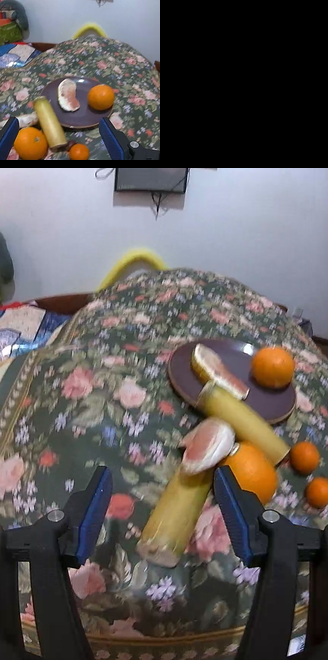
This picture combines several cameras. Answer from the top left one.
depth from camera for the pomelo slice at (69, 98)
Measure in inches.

12 in.

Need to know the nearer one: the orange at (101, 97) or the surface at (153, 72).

The orange at (101, 97).

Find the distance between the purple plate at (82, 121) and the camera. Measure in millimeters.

268 mm.

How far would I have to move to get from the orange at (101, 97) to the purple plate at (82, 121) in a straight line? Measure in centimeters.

7 cm.

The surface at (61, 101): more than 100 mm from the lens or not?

Yes.

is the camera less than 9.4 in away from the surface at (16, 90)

No.

